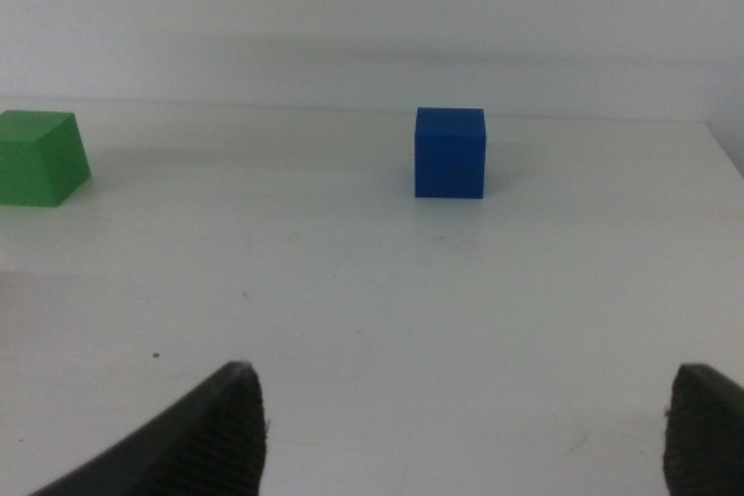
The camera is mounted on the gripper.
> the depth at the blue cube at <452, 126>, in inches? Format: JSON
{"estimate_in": 18.8}
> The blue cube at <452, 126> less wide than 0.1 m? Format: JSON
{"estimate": true}
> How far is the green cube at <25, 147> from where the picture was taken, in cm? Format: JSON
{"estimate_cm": 45.3}
